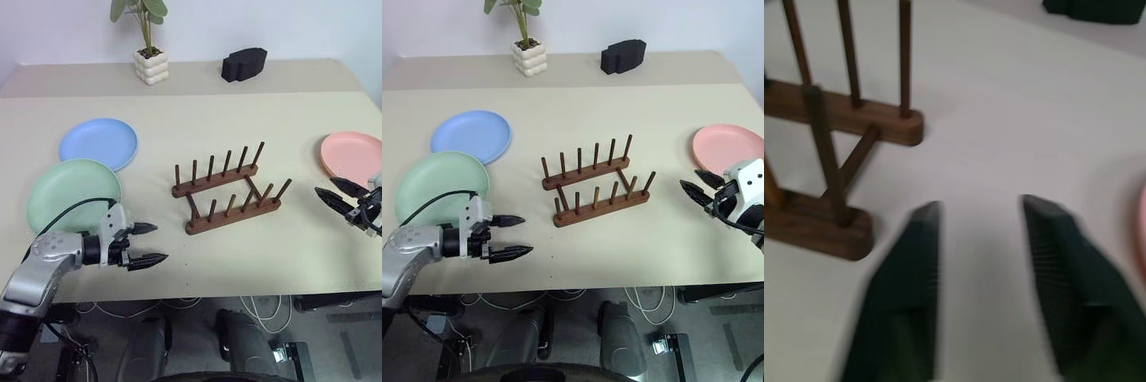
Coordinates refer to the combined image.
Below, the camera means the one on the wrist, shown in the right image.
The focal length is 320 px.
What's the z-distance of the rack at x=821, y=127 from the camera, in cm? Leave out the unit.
12.1

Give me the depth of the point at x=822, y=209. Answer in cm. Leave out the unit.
16.7

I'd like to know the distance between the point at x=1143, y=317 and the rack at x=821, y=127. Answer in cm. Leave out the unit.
11.8

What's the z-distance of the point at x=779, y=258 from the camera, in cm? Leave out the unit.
16.8

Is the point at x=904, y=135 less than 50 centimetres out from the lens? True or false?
true

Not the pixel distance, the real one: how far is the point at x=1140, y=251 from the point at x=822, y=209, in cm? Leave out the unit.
18.4

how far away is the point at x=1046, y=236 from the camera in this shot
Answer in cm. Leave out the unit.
7.8

